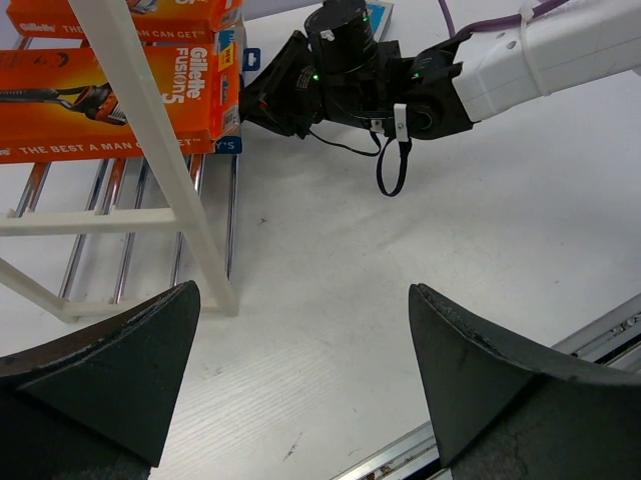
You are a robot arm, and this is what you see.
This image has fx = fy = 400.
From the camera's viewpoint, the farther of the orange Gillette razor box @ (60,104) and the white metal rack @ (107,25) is the orange Gillette razor box.
